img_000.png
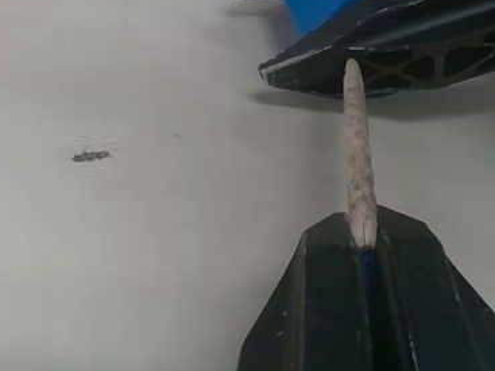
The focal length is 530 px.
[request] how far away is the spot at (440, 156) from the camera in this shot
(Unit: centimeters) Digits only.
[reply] 13.3
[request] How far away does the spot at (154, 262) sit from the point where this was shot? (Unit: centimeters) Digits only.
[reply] 11.4
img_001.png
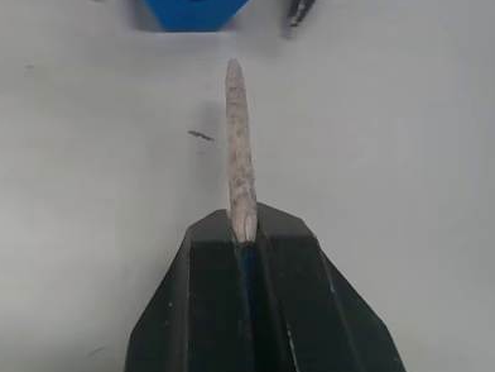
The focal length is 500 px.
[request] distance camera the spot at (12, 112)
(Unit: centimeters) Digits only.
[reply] 12.0
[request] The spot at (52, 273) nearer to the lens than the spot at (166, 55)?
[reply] yep
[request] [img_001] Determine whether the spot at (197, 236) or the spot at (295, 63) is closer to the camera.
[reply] spot at (197, 236)
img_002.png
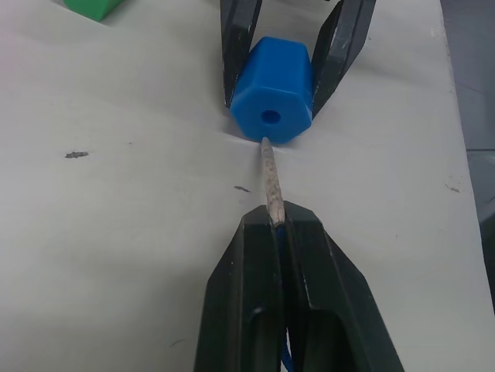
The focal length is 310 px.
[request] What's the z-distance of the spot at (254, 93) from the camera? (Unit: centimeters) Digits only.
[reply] 11.0
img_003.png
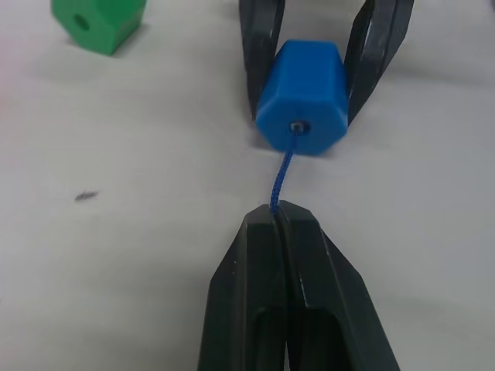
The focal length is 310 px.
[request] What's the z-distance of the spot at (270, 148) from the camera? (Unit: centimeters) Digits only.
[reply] 12.3
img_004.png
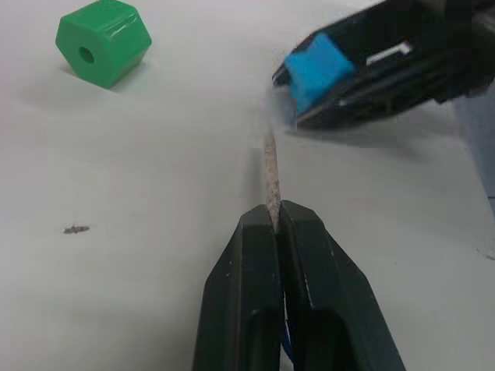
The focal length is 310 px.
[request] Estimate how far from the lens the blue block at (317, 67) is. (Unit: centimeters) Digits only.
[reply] 13.5
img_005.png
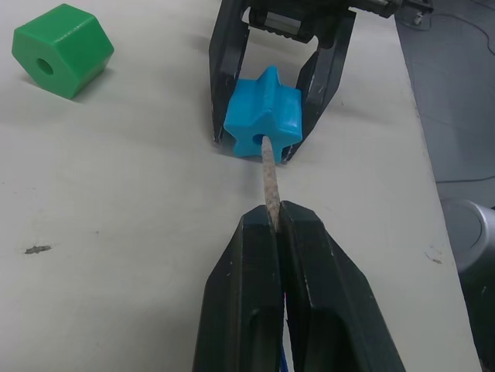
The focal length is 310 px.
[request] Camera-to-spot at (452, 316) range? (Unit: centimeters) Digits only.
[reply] 12.2
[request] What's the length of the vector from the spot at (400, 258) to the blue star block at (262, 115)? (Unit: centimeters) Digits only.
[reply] 8.7
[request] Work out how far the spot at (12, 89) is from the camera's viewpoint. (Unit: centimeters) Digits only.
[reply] 14.4
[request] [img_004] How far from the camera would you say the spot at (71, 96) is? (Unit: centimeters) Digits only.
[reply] 14.7
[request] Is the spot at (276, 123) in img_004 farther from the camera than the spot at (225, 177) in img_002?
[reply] yep
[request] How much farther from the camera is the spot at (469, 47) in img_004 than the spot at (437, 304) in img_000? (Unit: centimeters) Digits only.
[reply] 5.1
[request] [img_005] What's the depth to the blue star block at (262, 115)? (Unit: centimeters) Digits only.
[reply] 12.0
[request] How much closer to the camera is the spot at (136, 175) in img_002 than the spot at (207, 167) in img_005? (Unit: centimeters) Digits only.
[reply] 2.1
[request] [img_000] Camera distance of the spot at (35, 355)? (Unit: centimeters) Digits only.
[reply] 10.4
